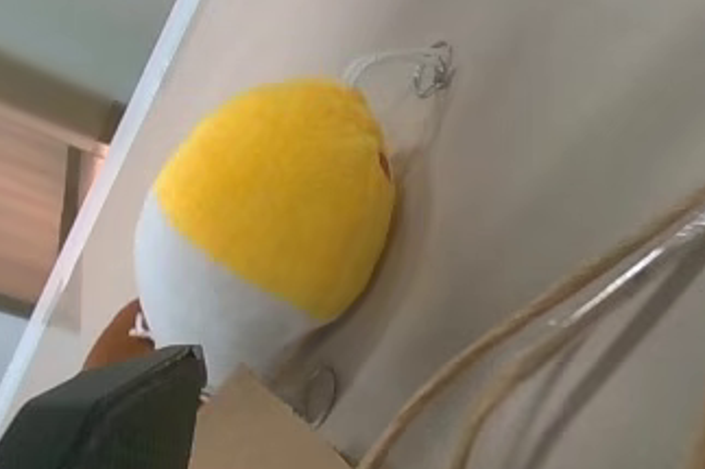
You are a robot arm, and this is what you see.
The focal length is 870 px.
will need to grip the yellow ball plush located at x=265, y=217, how wide is it
I need it in inches.
Answer: 3 inches.
